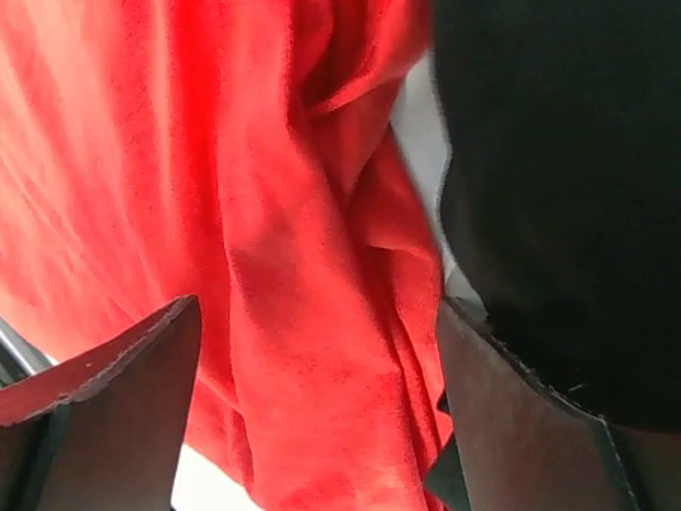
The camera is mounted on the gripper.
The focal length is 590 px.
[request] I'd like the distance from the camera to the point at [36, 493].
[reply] ~7.1 cm.
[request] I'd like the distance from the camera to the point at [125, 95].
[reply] ~17.1 cm.
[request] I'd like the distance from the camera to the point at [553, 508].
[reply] ~8.6 cm.
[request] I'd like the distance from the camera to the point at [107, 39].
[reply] ~16.6 cm.
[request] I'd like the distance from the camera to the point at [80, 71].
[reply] ~18.0 cm.
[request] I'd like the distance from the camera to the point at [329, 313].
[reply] ~15.7 cm.
